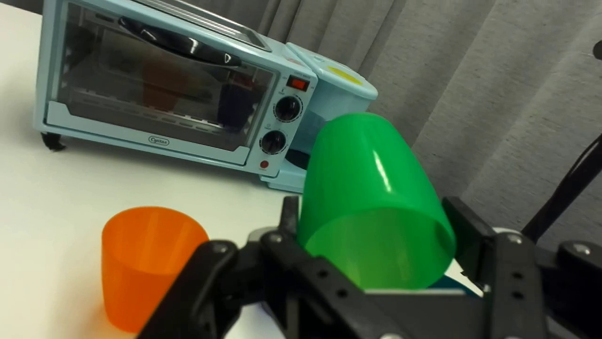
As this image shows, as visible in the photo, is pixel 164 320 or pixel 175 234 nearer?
pixel 164 320

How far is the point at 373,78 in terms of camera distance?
1.087 metres

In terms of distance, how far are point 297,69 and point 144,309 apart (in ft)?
1.038

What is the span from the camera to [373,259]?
0.160 metres

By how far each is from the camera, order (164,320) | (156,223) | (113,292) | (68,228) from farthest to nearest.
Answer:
(68,228), (156,223), (113,292), (164,320)

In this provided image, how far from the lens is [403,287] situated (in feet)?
0.523

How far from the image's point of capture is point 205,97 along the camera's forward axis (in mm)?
450

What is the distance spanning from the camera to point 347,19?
4.316ft

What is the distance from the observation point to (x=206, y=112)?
45.9cm

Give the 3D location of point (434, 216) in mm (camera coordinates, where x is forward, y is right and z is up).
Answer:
(135, 52, -18)

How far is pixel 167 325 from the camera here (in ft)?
0.273

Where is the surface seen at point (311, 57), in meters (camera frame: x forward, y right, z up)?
(0.516, 0.014, 0.169)

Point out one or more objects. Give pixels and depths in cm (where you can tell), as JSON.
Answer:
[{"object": "toaster oven", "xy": [164, 84]}, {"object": "cup", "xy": [367, 179], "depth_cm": 14.3}]

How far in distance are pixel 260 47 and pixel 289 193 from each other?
9.13 inches

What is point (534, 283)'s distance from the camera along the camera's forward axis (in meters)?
0.090

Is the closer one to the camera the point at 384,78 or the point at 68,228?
the point at 68,228

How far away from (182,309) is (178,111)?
0.408 m

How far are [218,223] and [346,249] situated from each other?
29.3cm
